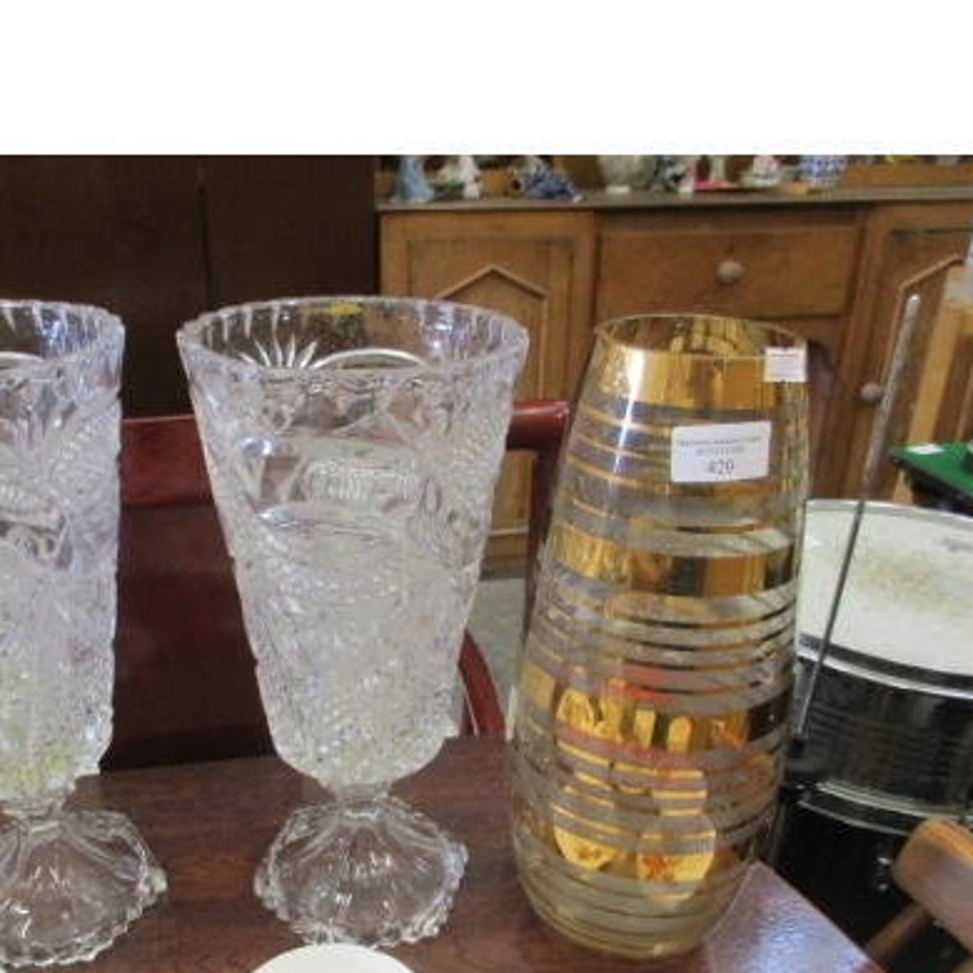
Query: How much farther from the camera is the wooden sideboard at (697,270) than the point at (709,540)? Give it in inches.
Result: 64.6 inches
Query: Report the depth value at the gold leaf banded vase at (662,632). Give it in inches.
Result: 24.2 inches
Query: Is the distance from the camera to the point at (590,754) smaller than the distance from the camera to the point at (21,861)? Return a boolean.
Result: true
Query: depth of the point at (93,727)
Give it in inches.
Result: 27.8 inches
